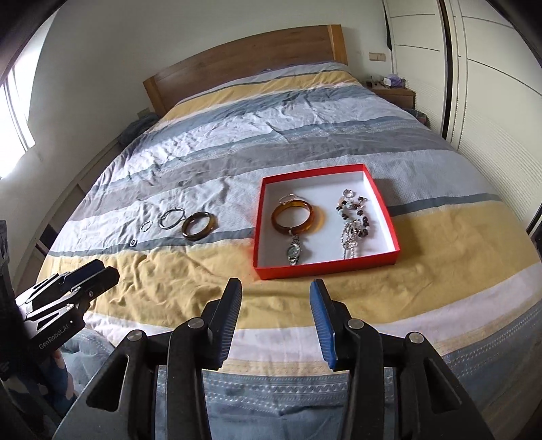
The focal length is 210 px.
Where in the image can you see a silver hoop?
[172, 218]

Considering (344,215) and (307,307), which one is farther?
(344,215)

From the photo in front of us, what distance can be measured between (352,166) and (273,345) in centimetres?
33.8

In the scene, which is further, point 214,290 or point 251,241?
point 251,241

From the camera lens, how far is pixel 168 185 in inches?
22.18

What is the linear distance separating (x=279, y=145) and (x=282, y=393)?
0.576m

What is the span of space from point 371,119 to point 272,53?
4.337 ft

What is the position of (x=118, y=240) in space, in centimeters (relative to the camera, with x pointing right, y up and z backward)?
(-43.4, -2.6, -45.4)

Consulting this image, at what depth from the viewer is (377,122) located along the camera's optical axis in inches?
22.79

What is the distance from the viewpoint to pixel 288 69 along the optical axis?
122.8 centimetres

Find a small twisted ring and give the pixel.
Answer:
[146,226]

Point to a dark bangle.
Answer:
(199,225)

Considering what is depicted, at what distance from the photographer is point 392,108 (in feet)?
2.130

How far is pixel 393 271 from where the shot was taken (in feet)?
0.824

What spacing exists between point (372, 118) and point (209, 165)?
1.902ft

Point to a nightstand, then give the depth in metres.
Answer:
(395, 93), 1.199 metres

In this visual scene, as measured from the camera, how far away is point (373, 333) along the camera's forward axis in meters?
0.073

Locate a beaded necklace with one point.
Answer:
(354, 220)

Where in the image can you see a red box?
(325, 267)

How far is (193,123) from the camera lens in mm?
1038

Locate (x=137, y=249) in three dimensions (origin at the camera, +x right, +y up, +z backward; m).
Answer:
(-0.326, -0.044, -0.414)

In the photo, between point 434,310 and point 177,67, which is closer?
point 434,310

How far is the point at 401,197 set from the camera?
0.336 m
